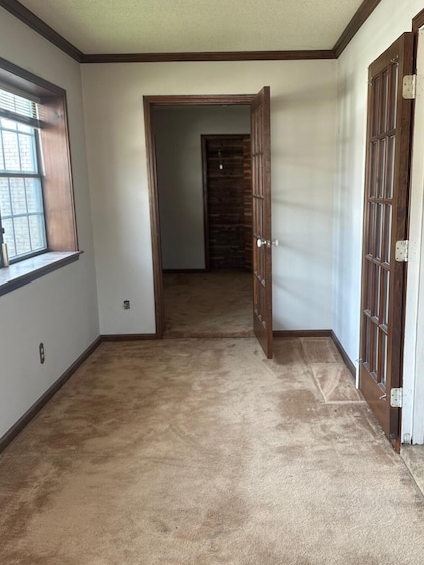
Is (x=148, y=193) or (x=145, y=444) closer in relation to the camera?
(x=145, y=444)

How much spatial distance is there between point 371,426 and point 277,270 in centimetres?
210

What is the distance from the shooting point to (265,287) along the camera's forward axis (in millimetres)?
4278

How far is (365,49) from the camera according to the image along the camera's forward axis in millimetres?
3589

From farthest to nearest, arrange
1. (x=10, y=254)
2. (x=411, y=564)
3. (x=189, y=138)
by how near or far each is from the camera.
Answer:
(x=189, y=138) > (x=10, y=254) > (x=411, y=564)

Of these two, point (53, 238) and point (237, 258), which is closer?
point (53, 238)

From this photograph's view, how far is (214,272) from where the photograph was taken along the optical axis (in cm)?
847

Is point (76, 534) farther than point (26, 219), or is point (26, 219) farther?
point (26, 219)

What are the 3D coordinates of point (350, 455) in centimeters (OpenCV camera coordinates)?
(72, 90, 277)

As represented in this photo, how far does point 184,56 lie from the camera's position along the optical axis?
15.2 feet

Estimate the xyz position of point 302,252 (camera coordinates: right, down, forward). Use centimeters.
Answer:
(81, -26, 488)

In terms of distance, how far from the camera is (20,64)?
3459mm

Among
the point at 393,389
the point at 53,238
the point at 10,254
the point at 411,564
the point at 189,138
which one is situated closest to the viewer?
the point at 411,564

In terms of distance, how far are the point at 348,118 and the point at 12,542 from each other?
3.59 metres

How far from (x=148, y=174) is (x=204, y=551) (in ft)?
11.3

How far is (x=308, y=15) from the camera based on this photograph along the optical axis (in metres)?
3.65

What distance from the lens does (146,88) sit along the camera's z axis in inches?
187

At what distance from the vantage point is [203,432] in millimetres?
3117

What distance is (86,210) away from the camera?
15.7 feet

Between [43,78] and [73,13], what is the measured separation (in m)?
0.51

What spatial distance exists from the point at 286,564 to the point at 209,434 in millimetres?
1157

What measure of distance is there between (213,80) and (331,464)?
11.1 ft

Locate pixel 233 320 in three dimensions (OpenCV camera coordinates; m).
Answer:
(0.22, 0.39, 5.59)
